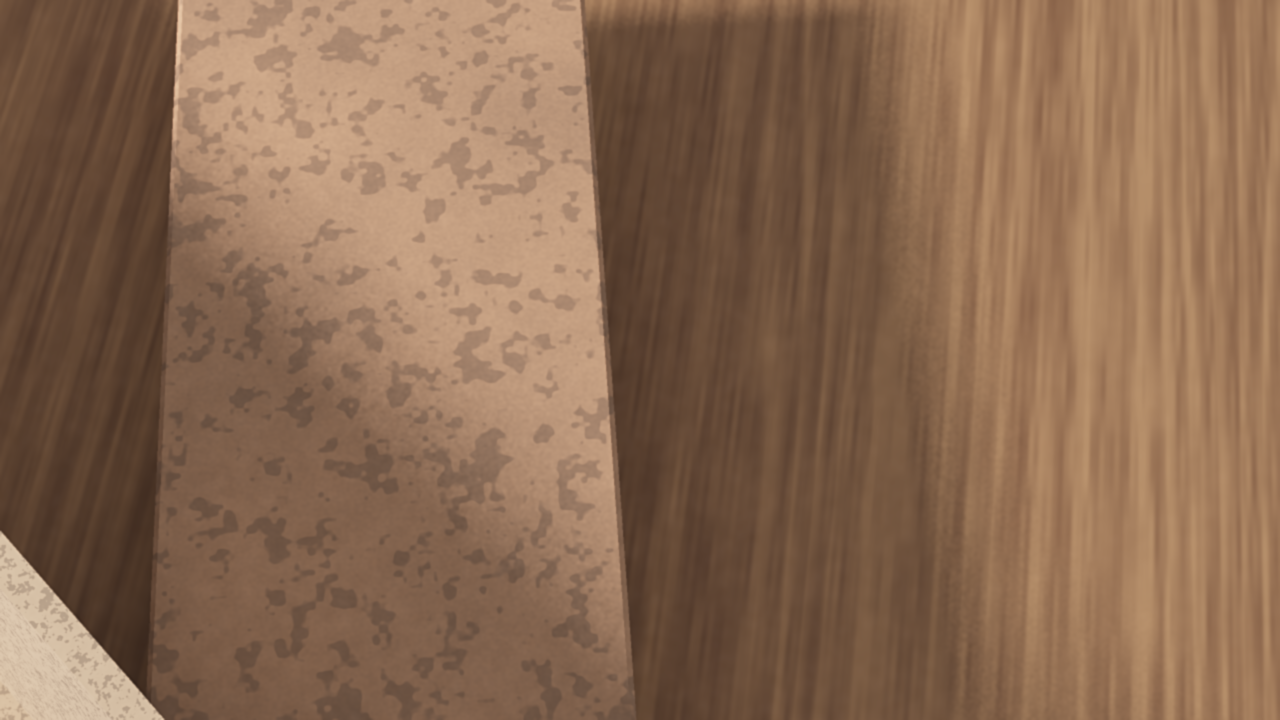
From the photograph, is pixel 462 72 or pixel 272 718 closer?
pixel 272 718

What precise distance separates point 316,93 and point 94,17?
0.224 ft

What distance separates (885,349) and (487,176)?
7.3cm

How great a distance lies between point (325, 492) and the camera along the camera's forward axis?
338mm

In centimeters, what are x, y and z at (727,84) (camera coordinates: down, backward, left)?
(-4.9, -41.6, -1.6)

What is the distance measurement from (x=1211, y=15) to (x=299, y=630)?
0.207 m

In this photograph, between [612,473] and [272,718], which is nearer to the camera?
[272,718]

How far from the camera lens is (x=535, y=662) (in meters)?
0.324

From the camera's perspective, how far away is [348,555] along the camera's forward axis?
332mm

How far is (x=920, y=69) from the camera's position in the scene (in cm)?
41.9

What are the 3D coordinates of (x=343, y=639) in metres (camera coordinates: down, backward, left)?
(0.039, -0.325, 0.041)

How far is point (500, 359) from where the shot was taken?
350 mm

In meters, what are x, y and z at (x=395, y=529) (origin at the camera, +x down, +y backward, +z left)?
(0.024, -0.335, 0.035)

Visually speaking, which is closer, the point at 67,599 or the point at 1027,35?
the point at 67,599

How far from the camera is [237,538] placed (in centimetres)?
33.3

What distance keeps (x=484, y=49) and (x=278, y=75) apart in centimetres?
3.3

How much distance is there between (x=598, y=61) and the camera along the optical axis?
419mm

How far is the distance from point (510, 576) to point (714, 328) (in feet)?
0.246

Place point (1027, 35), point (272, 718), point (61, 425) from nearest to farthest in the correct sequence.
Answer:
point (272, 718) < point (61, 425) < point (1027, 35)

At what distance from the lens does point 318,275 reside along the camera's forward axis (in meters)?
0.357

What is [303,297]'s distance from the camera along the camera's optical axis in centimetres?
35.5

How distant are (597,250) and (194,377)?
6.4 centimetres

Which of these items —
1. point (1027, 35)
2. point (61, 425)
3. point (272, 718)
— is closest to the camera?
point (272, 718)
